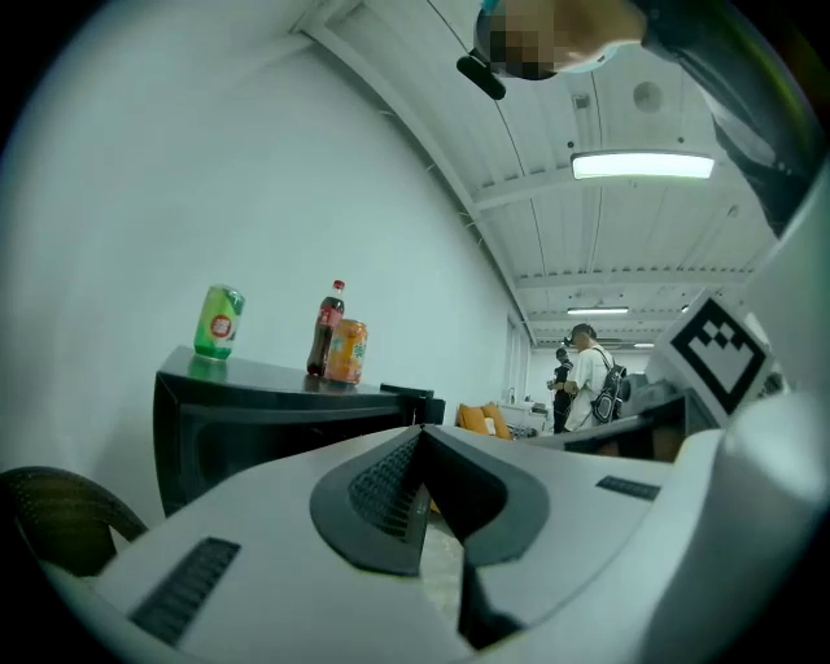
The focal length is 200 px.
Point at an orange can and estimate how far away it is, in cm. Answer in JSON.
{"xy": [346, 352], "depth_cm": 32.2}
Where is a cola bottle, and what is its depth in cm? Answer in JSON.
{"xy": [332, 308], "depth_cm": 44.9}
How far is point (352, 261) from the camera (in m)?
0.843
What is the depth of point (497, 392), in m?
2.666
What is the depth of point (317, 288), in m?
0.718
